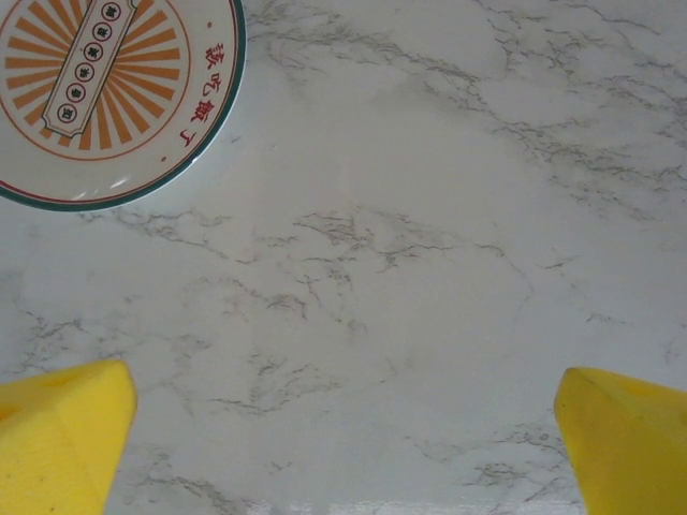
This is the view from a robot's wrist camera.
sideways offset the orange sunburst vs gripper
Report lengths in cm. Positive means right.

-14.3

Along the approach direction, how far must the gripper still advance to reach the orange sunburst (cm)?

21.1

